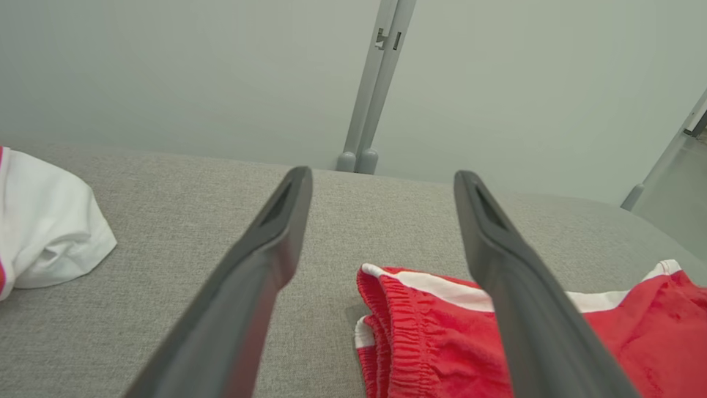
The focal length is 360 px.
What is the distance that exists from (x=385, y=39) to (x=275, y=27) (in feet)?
0.641

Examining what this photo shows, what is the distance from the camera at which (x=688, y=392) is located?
22.1 centimetres

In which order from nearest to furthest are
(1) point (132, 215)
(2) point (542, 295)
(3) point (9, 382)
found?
(2) point (542, 295)
(3) point (9, 382)
(1) point (132, 215)

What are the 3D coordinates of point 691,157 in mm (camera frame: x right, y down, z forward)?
(2922, -340, 2831)

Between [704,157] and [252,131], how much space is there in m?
4.033

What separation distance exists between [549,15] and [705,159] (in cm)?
352.2

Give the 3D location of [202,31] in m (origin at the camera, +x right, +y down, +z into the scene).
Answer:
(-0.239, -0.265, 0.550)

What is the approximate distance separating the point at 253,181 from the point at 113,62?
0.386m

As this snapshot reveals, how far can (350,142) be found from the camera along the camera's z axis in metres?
0.731

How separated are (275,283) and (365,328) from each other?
0.589 feet

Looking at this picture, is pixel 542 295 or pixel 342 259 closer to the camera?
pixel 542 295

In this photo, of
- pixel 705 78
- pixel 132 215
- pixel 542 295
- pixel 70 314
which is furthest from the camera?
pixel 705 78

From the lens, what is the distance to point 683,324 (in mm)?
255

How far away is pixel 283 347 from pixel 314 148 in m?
0.530

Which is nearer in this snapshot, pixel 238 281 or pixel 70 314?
pixel 238 281

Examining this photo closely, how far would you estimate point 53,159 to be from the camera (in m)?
0.323

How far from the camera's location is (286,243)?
82 mm

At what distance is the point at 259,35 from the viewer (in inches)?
22.48

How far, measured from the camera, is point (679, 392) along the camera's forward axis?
8.70 inches

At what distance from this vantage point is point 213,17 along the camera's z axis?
21.33 inches

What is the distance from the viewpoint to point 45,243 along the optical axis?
209 millimetres

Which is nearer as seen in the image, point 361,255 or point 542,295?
point 542,295

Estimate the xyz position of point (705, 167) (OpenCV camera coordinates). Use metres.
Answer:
(2.892, -0.243, 2.682)
